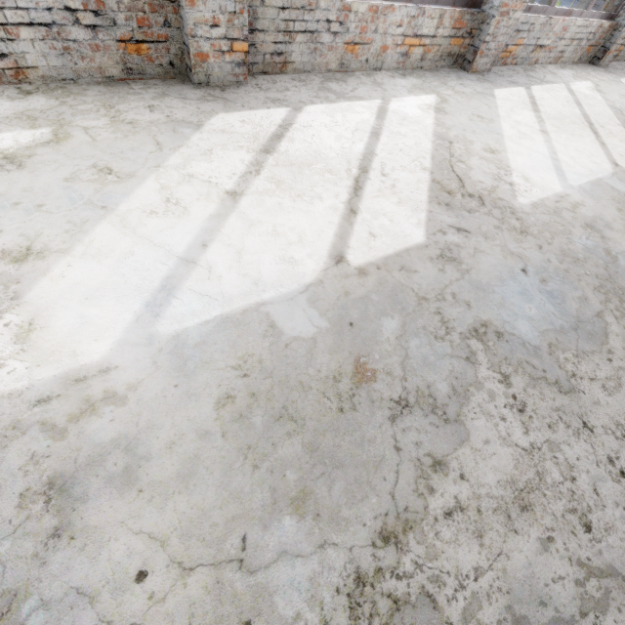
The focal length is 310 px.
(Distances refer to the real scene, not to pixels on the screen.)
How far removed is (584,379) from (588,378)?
4cm

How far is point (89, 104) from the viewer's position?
2773 mm

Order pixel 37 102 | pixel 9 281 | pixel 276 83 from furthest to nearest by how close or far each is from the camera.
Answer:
pixel 276 83 → pixel 37 102 → pixel 9 281

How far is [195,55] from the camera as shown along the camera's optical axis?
307cm

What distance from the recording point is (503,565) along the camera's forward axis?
138 centimetres

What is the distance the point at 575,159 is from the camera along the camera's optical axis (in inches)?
156

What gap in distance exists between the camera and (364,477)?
148 cm

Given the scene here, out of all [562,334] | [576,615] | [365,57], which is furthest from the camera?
[365,57]

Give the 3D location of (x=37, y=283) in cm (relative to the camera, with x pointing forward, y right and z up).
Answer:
(173, -153, 16)

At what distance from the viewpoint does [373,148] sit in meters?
3.21

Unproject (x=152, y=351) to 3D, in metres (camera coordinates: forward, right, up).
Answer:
(1.64, -0.84, -0.20)

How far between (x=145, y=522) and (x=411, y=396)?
1373 millimetres

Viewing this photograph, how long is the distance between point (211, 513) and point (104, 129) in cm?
301

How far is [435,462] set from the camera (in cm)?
158

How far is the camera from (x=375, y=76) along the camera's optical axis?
14.2 ft

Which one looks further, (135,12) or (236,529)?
(135,12)

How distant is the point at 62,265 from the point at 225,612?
1.91m

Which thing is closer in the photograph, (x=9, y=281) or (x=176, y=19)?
(x=9, y=281)

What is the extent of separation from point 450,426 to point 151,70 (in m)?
4.13

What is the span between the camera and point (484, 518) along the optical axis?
4.83ft

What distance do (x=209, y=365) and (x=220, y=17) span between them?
132 inches

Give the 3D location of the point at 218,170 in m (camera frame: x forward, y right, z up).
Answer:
(2.57, -0.78, 1.17)

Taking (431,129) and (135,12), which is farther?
(431,129)
